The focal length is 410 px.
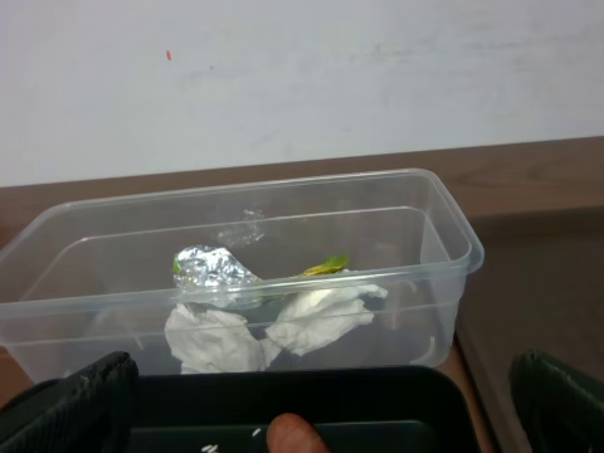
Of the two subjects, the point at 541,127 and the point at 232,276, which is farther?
the point at 541,127

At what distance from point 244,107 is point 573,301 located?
46.0cm

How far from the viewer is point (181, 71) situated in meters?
0.562

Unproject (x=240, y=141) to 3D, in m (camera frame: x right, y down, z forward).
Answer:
(-0.089, -0.125, 0.609)

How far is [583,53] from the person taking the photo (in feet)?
1.717

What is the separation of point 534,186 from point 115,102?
0.568m

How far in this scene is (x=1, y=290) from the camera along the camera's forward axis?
0.276 meters

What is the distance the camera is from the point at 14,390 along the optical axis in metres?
0.313

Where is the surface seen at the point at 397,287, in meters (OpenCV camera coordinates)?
(0.056, 0.036, 0.237)

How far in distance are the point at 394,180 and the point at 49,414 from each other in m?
0.296

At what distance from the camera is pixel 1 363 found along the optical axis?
339 mm

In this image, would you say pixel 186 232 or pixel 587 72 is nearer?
pixel 186 232

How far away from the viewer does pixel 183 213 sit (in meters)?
0.353

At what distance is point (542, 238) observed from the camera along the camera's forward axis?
39.3 centimetres

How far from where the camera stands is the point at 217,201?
0.347 m

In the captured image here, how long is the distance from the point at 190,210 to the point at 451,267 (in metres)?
0.221

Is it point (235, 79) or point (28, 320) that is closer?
point (28, 320)
